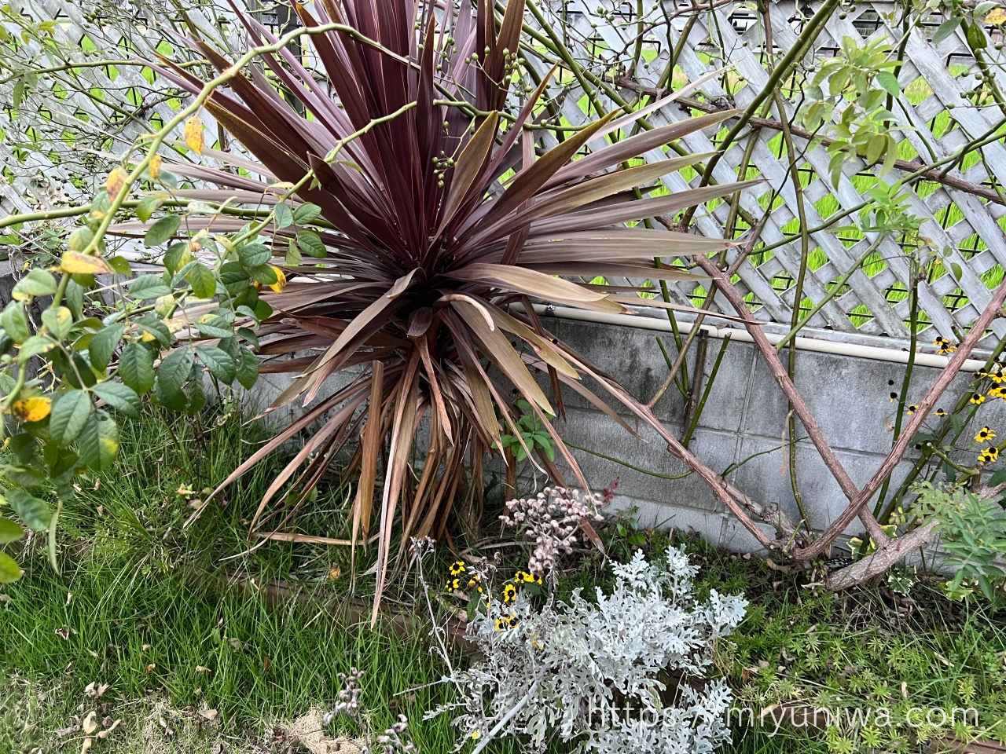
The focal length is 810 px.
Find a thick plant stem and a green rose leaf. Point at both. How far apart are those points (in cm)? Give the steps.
Thick plant stem: pixel (790, 393), depth ≈ 140.6 cm
Green rose leaf: pixel (99, 441), depth ≈ 76.4 cm
Difference in the image plane ≈ 88.2 cm
Depth difference = 140.6 − 76.4 = 64.2 cm
Total distance = √(difference in the image plane² + depth difference²) = √(88.2² + 64.2²) = 109.1 cm
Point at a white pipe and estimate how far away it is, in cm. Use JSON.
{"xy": [746, 337], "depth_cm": 149.5}
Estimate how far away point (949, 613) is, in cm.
141.1
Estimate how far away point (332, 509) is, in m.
1.582
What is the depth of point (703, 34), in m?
1.417
